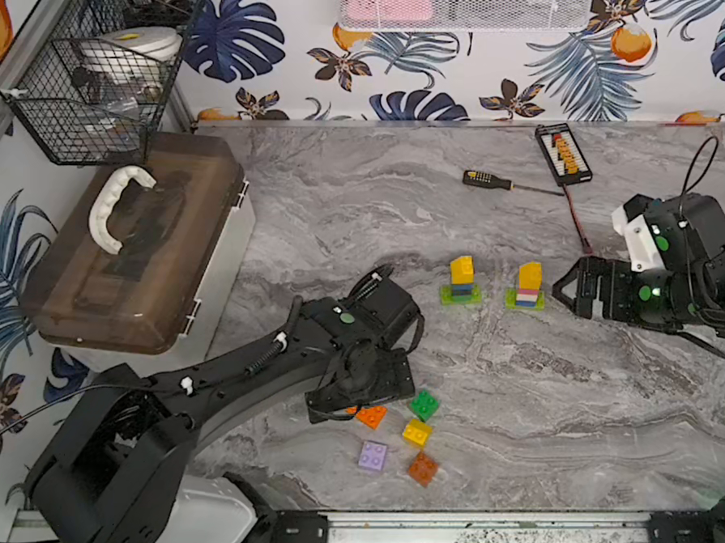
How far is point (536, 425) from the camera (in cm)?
86.5
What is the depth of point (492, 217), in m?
1.090
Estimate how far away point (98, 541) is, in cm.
41.7
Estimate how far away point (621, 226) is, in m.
0.697
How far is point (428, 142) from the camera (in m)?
1.211
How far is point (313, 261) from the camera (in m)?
1.031
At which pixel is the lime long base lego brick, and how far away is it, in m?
(448, 294), 0.966 m
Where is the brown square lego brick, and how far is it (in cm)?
(424, 469), 81.4 cm
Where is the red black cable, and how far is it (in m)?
(570, 199), 1.113 m
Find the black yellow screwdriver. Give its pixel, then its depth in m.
(471, 176), 1.117 m
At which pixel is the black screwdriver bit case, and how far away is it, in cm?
(568, 163), 114.8 cm
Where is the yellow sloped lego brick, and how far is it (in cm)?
(418, 431), 82.7 cm
